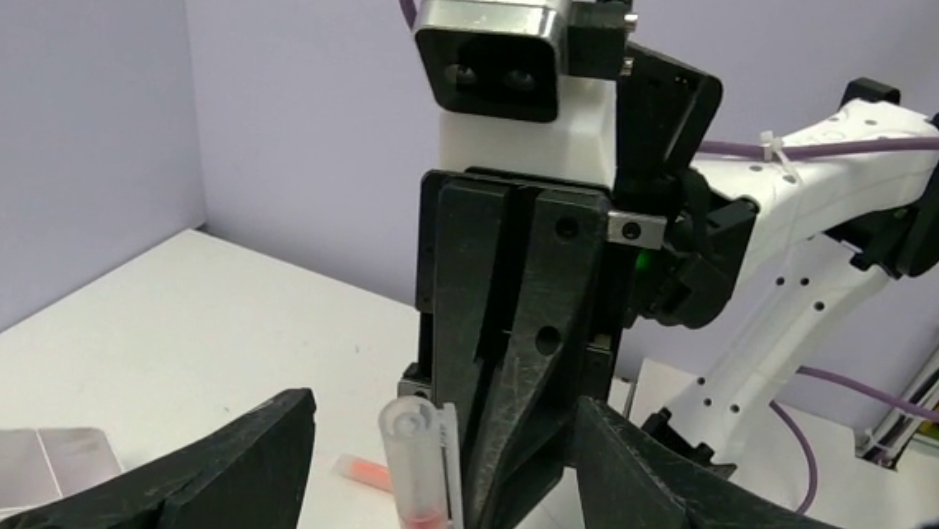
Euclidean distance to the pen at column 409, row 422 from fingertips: 1 in
